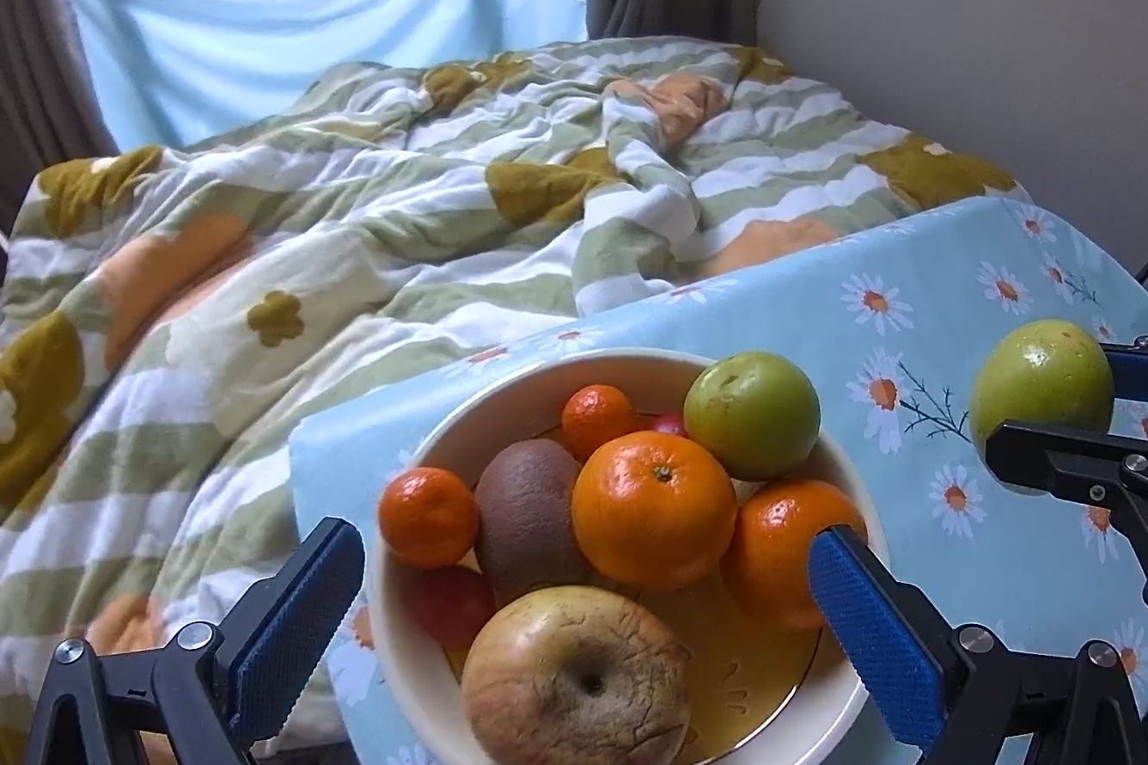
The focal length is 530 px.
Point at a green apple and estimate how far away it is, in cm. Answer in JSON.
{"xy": [752, 404], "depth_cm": 18.3}
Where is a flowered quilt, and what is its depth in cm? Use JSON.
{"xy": [333, 260], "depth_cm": 54.9}
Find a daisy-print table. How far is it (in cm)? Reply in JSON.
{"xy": [1022, 585], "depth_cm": 19.1}
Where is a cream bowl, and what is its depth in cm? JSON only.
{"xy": [419, 672], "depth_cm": 16.3}
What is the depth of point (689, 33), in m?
1.241
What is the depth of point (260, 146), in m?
0.605
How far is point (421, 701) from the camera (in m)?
0.152
